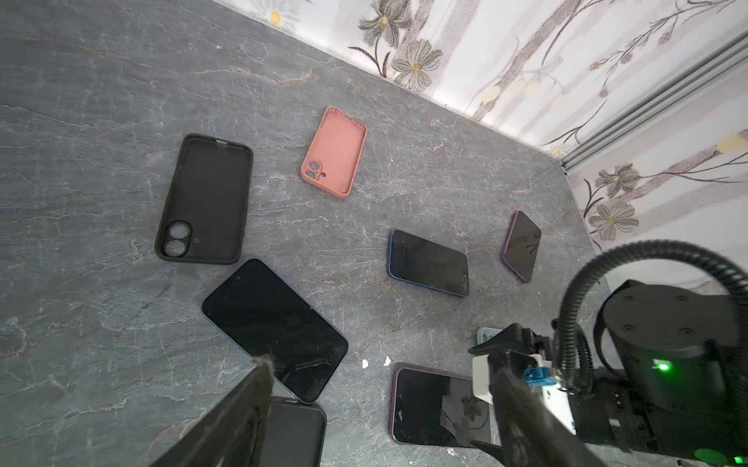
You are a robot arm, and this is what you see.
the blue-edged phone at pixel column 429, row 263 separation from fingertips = 12 in
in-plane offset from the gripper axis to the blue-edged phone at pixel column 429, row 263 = 3 in right; 5 in down
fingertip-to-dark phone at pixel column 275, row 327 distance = 8 in
